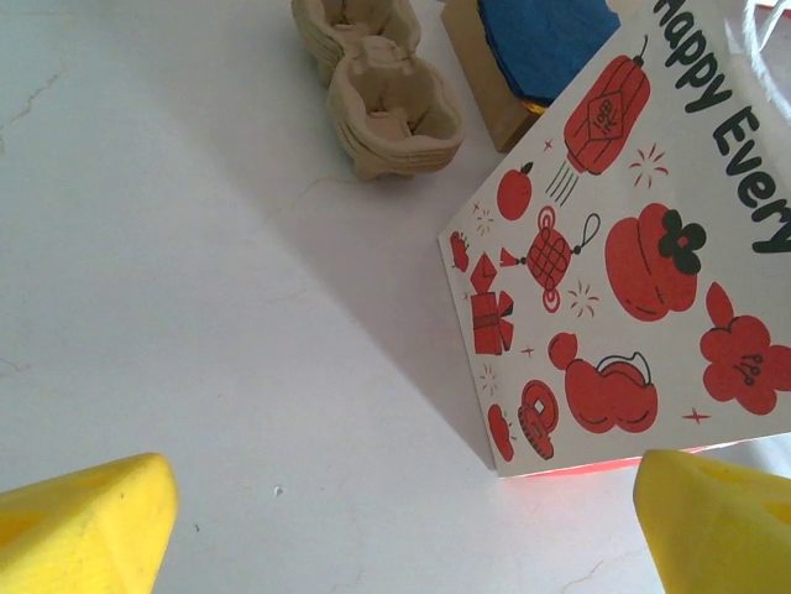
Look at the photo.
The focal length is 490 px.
Which side of the fingers is the bag at x=619, y=256 on, and how far over? Report lengths in centimeters. No need to be exact.
Right by 12 centimeters

Is the bag at x=619, y=256 beyond where the jaws end up after a 40 centimeters advance along their pointing direction? Yes or no?
No

